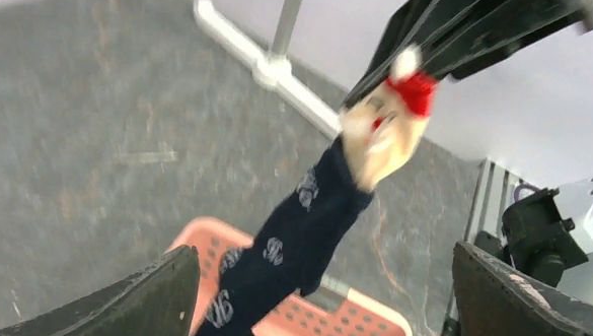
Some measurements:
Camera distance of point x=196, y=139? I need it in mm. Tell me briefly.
Along the camera's viewing axis, point x=196, y=139 is 567 mm out.
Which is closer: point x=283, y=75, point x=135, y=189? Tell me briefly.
Depth-wise, of point x=283, y=75 and point x=135, y=189, the nearer is point x=135, y=189.
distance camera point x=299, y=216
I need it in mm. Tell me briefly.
The depth of point x=299, y=216 is 259 mm.
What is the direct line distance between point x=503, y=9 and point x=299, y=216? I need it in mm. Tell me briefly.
Taking depth into account, point x=503, y=9 and point x=299, y=216 are 153 mm apart.
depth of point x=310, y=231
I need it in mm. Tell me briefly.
From where the picture was taken, point x=310, y=231 is about 251 mm away.
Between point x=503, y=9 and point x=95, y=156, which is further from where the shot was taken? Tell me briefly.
Measured from the camera, the farther of point x=95, y=156 and point x=503, y=9 is point x=95, y=156.
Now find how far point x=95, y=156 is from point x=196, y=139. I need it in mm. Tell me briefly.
The distance from point x=196, y=139 to point x=95, y=156 is 119 mm.
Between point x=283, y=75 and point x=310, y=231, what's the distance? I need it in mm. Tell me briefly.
The distance of point x=283, y=75 from point x=310, y=231 is about 483 mm.
